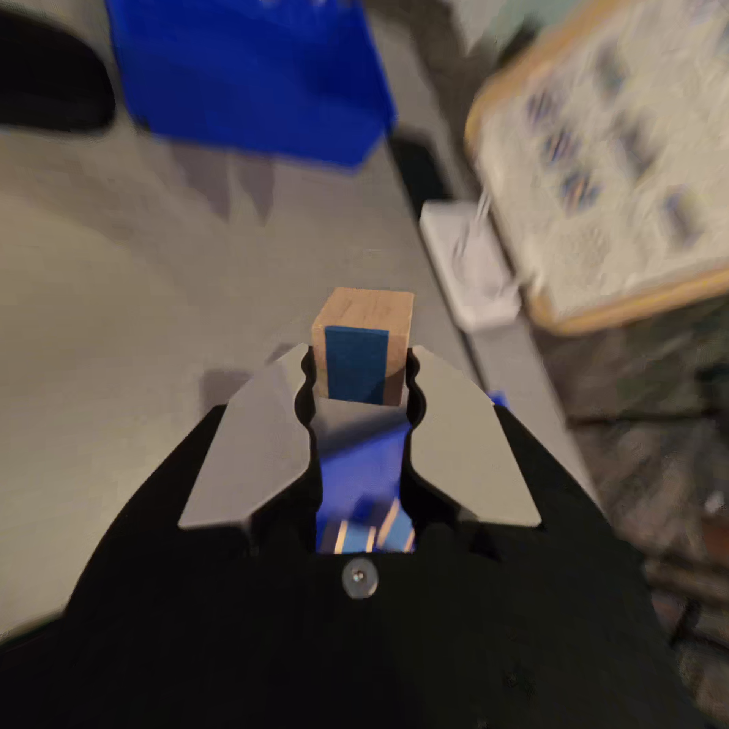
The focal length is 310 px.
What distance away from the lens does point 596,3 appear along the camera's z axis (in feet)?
1.070

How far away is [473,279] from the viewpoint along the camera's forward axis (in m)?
0.528

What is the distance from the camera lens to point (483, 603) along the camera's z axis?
0.047 metres

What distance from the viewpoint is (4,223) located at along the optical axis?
264 millimetres

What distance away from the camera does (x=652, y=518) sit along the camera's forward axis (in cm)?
188.0

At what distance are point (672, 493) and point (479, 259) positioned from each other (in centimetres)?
264.4

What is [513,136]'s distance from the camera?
0.380 meters

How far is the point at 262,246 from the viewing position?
1.219ft

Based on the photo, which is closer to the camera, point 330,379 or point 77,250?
point 330,379

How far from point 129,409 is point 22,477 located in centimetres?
7.9

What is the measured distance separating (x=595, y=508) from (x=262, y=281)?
0.364 meters

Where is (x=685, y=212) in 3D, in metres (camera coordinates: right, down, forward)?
(0.313, -0.147, 0.297)

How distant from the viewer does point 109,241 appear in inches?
11.72

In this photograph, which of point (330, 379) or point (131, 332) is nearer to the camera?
point (330, 379)

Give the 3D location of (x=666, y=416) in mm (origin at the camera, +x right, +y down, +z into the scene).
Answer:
(717, 124, 725)

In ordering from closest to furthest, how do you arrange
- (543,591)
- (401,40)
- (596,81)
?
1. (543,591)
2. (596,81)
3. (401,40)

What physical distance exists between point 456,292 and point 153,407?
444 millimetres

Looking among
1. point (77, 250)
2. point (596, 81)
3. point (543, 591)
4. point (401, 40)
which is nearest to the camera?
point (543, 591)

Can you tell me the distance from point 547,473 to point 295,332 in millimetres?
324

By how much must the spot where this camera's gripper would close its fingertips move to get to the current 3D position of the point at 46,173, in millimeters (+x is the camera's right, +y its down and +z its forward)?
(-298, -173, 142)

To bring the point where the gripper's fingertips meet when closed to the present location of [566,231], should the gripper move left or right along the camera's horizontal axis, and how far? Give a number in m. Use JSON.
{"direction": "right", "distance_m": 0.235}

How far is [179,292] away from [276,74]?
38.1 cm

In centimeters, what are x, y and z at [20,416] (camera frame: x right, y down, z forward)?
(-27.0, 4.1, 24.0)

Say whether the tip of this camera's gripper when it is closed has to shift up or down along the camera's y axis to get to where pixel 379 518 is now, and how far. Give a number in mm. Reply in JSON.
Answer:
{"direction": "down", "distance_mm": 183}

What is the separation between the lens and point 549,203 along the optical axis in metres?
0.363

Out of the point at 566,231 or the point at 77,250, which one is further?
the point at 566,231

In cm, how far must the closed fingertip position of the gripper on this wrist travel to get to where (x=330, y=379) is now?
2.2
